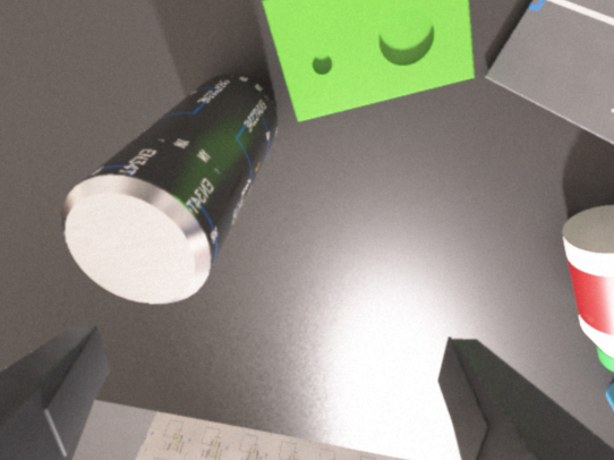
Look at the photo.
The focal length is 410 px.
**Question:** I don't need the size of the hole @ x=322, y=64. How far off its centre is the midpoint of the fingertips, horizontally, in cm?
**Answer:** approx. 4.1 centimetres

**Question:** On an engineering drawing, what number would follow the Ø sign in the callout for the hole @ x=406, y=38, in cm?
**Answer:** approx. 2.4 centimetres

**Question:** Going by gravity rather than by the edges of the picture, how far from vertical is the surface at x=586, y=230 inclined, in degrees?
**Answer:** approx. 0°

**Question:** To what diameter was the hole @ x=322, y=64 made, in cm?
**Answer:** approx. 1.0 centimetres

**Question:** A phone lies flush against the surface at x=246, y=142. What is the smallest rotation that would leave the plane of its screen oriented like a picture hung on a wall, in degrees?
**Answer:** approx. 0°

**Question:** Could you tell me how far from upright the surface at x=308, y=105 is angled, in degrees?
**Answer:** approx. 90°

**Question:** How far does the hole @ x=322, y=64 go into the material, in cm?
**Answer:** approx. 0.4 centimetres

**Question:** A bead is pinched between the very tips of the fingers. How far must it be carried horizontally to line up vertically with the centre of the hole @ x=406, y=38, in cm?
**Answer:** approx. 6.4 centimetres

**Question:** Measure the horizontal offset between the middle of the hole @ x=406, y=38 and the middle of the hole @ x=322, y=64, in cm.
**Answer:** approx. 3.8 centimetres

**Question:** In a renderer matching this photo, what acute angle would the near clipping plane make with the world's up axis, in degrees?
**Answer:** approx. 55°

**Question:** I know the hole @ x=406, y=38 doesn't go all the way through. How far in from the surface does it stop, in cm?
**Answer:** approx. 0.4 centimetres

